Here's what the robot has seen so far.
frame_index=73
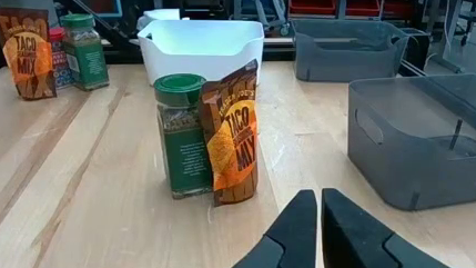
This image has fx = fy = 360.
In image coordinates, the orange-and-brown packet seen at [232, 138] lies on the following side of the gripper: left.
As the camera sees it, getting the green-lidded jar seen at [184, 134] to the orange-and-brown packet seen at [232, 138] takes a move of 4.2cm right, 0.4cm down and 0.3cm back.
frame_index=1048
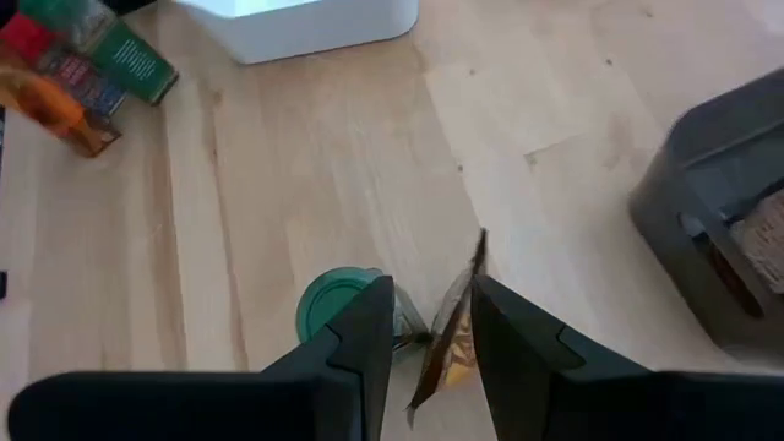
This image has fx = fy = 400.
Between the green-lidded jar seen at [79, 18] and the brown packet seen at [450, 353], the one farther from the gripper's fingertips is the green-lidded jar.
